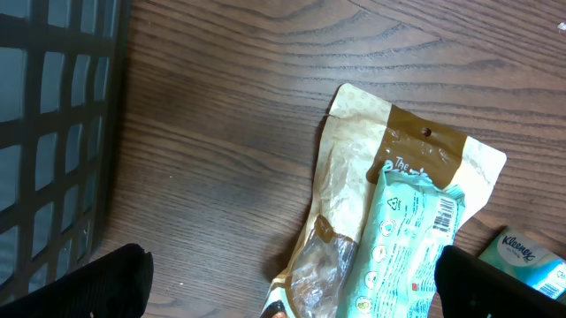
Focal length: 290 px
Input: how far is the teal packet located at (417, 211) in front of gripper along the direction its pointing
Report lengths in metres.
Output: 0.097 metres
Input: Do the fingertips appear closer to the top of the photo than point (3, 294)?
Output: Yes
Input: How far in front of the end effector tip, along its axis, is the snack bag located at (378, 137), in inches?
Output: 5.1 inches
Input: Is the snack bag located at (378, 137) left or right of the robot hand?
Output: Right
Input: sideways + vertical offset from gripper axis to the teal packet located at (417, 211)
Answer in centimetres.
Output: Right 9.6 centimetres and down 5.1 centimetres
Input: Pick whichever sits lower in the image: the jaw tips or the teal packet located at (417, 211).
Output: The jaw tips
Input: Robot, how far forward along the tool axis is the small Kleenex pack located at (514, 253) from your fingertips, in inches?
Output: 4.1 inches
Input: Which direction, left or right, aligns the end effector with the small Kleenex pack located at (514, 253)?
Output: Right
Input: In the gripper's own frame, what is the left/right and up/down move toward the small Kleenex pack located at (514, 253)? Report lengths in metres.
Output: Right 0.189 metres and down 0.099 metres
